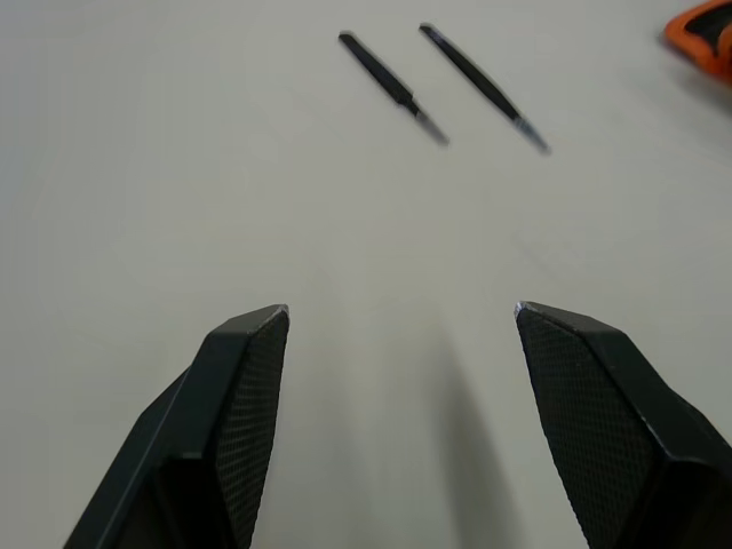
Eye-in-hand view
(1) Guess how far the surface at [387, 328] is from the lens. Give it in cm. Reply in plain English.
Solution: In this image, the depth of the surface at [387, 328] is roughly 13.2 cm.
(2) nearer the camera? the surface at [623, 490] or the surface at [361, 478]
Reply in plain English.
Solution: The nearer to the camera, of the surface at [623, 490] and the surface at [361, 478], is the surface at [623, 490].
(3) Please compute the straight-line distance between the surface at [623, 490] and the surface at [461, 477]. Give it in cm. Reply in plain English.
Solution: Measured in 3D, the distance from the surface at [623, 490] to the surface at [461, 477] is 5.6 cm.
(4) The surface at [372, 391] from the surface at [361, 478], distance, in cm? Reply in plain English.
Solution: Measured point to point, the surface at [372, 391] and the surface at [361, 478] are 2.2 cm apart.
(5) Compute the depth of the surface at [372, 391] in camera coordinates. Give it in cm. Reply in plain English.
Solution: From where the picture was taken, the surface at [372, 391] is about 12.1 cm away.
